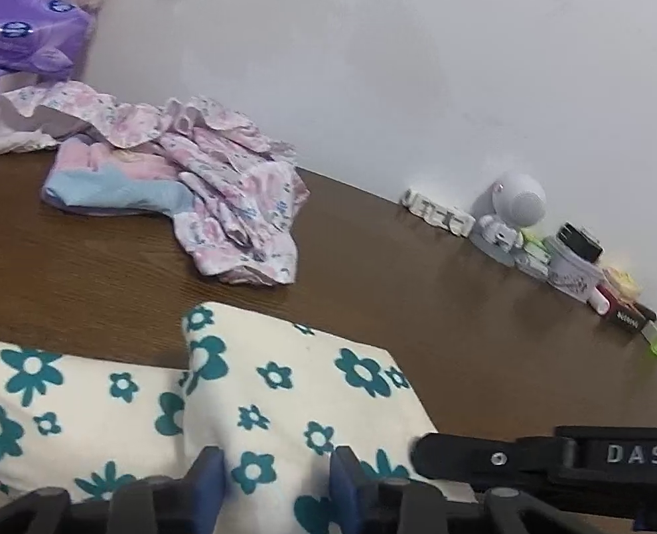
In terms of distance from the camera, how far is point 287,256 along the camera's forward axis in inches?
14.30

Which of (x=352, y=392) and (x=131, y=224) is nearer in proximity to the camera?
(x=352, y=392)

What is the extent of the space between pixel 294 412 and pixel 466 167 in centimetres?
62.3

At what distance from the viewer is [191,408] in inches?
6.78

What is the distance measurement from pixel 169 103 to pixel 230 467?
0.396 meters

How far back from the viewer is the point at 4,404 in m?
0.155

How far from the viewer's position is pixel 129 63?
0.583m

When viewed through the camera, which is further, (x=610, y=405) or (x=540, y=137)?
(x=540, y=137)

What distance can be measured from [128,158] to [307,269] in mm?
187

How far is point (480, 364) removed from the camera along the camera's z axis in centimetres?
39.2

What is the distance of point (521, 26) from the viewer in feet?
2.031

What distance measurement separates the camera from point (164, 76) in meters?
0.600

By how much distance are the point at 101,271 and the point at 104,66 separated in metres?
0.434

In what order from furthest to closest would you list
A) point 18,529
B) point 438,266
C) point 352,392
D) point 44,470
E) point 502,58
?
point 502,58 > point 438,266 > point 352,392 > point 44,470 > point 18,529

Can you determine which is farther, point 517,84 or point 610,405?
point 517,84

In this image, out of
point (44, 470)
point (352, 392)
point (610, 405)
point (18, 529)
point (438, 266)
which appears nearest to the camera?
point (18, 529)

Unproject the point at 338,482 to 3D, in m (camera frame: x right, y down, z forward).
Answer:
(0.004, 0.061, 0.132)

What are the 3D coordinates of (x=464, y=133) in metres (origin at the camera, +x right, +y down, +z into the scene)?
(0.202, -0.200, 0.692)

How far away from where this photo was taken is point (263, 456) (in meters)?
0.147

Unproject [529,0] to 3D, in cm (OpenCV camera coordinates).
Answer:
(29.7, -39.6, 60.1)

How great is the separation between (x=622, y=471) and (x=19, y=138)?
48.4cm

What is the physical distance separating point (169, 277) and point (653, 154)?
32.87 inches

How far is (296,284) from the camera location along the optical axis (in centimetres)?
37.3
